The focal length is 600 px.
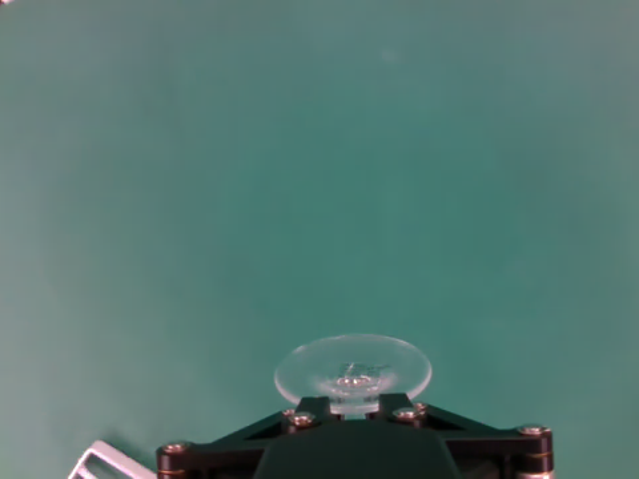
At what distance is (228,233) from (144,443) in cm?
16.6

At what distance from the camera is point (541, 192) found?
404 millimetres

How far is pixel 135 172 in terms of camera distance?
0.425 meters

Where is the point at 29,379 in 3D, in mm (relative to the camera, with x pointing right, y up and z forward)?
(-207, -101, 446)

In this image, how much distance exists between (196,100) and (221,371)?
0.190 m

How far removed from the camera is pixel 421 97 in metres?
0.404

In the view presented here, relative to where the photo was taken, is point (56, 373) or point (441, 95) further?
point (56, 373)

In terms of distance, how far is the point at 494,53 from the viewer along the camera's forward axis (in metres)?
0.398

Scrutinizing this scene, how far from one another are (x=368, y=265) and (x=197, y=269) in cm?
11.9

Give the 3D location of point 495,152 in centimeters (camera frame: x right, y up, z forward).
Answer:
(12.0, 5.9, 40.4)

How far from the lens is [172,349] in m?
0.435

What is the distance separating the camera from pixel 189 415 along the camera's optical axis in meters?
0.439

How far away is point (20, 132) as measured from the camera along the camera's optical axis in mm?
428

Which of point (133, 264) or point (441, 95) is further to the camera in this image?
point (133, 264)

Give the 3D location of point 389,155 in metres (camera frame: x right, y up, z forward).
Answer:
(0.048, 0.058, 0.410)

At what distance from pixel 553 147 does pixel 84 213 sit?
32.5 cm

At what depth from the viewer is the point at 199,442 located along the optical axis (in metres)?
0.440

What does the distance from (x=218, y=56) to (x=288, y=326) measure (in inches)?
7.51

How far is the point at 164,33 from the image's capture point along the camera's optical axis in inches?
16.31

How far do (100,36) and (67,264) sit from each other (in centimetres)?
15.7

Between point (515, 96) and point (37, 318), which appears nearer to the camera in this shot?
point (515, 96)
